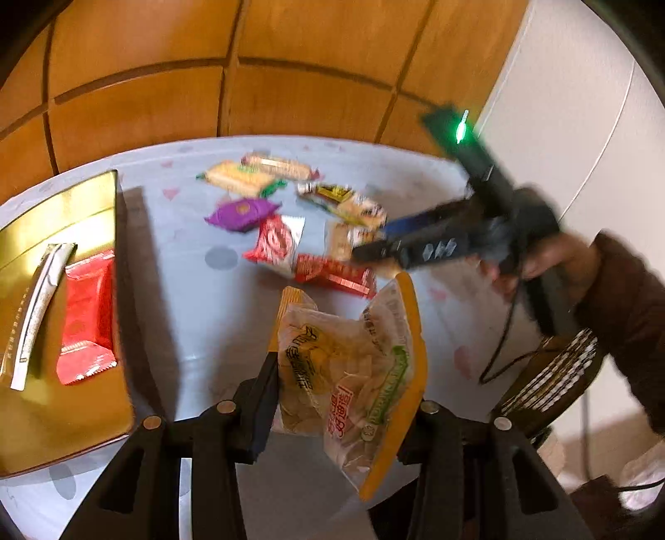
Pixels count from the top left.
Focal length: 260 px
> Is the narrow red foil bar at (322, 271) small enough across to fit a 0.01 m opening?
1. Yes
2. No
2
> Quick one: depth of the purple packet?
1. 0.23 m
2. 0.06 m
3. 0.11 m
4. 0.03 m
1
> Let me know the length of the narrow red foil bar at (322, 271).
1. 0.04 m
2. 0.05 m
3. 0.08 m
3
